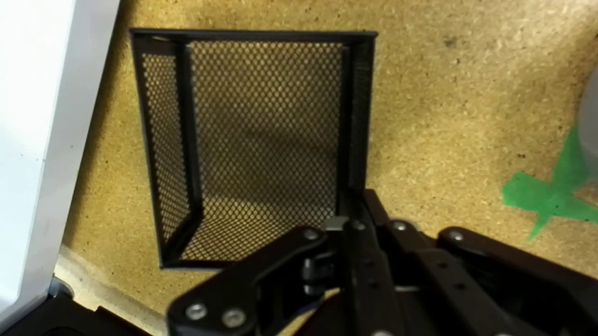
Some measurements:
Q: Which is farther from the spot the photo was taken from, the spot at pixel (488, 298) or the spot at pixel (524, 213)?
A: the spot at pixel (524, 213)
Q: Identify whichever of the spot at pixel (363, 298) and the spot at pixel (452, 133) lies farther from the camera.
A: the spot at pixel (452, 133)
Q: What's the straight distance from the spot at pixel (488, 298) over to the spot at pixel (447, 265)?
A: ~0.016 m
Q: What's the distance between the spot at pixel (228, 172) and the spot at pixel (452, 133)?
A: ~0.139 m
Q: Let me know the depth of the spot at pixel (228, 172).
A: ~0.228 m
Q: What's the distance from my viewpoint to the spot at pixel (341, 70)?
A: ~0.194 m
